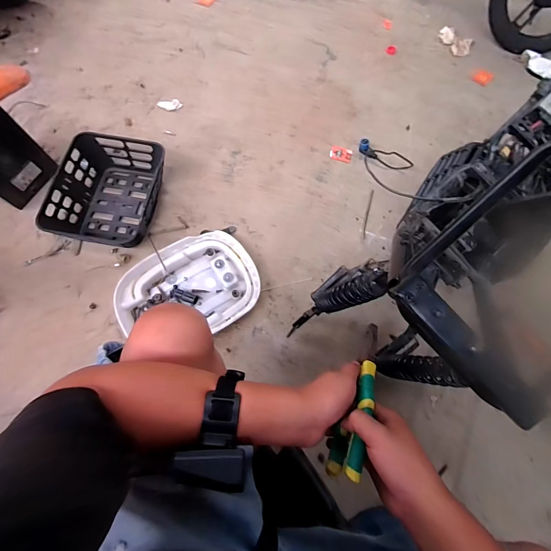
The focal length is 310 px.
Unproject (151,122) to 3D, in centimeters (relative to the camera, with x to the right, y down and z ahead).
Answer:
(-43.0, -53.0, 108.6)

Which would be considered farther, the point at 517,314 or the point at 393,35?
the point at 393,35

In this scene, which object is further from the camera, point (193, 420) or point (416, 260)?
point (416, 260)

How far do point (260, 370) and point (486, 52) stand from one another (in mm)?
1541

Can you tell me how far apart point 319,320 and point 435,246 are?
0.51 meters

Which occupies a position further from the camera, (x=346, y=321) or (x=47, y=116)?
(x=47, y=116)

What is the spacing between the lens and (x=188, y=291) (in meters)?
0.85

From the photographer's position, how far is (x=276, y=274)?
0.90 meters

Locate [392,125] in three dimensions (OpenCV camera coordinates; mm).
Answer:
(417, -537, 1118)

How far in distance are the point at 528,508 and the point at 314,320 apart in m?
0.68

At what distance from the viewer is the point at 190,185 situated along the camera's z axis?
1.00 m

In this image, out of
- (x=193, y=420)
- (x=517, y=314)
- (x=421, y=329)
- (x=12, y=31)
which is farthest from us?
(x=12, y=31)

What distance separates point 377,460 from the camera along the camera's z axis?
32.2 cm

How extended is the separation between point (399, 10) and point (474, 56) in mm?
397

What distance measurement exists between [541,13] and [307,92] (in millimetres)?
1016

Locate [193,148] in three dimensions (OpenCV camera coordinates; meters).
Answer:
(-0.274, -0.426, 1.046)

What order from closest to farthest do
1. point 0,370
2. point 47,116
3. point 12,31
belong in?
point 0,370
point 47,116
point 12,31

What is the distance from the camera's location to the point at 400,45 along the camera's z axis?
127.9cm

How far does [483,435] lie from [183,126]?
1.28 meters

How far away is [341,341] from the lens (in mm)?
849

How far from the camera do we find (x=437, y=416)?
31.40 inches

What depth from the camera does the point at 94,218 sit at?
0.94m

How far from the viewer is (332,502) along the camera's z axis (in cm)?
67.9
